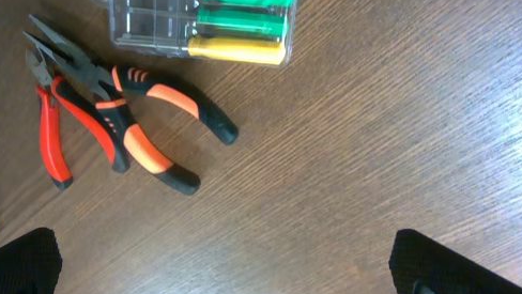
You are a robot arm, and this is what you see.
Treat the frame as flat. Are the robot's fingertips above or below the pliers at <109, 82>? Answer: Below
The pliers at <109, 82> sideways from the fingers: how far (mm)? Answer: Left 77 millimetres
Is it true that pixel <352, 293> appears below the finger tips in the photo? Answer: Yes
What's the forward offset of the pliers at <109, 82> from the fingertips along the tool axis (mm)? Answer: 148 millimetres
